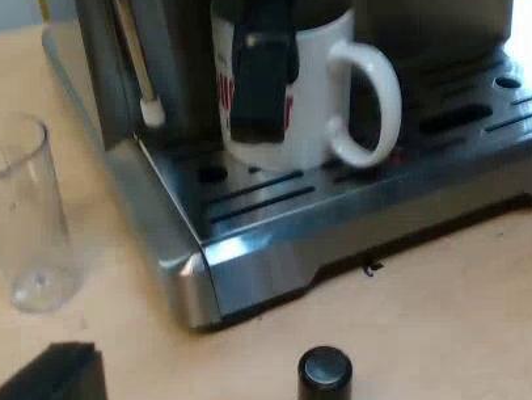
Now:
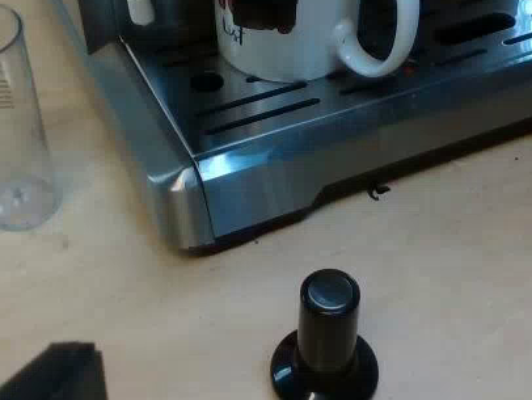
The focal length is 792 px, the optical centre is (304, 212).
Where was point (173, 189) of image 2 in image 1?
[182, 273]
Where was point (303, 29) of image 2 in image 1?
[297, 127]
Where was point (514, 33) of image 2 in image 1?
[492, 121]
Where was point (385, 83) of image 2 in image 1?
[374, 171]
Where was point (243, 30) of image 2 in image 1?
hidden
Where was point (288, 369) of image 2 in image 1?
out of view
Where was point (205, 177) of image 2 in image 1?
[211, 262]
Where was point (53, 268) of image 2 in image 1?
hidden
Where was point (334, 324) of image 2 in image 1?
[329, 397]
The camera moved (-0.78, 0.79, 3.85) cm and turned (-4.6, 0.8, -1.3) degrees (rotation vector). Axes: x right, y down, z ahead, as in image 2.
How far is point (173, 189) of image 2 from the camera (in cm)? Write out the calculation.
In image 1: (182, 273)
Lens distortion: small
Without the rotation = (182, 273) rotated by (4.6, -0.8, 1.3) degrees = (170, 206)
Shift in y = 206 - 189 = 17 px
Pixels from centre = 206 - 212 = -6 px
Depth = (focal length × move down - pixels from centre × move ahead) / shift = (792 × 0.79 - (-6) × 3.85) / 17 = (625.68 - (-23.1)) / 17 = 648.78 / 17 = 38.2 cm
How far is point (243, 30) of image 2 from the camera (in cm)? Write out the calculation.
In image 1: hidden, so can't triangulate
Estimated depth ≈ 41.8 cm
